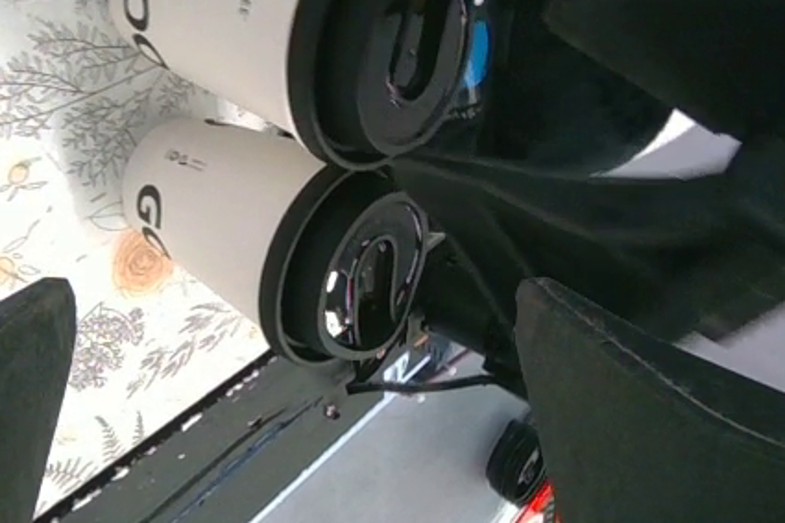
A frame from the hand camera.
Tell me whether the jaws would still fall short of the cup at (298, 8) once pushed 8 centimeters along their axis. Yes
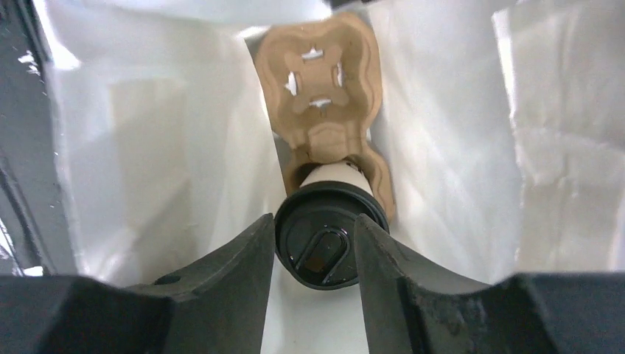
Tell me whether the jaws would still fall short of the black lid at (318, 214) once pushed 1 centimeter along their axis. Yes
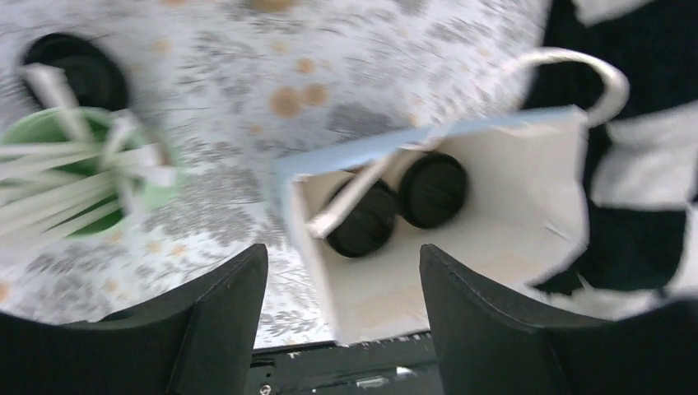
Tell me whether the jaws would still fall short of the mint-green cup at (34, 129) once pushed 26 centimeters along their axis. No
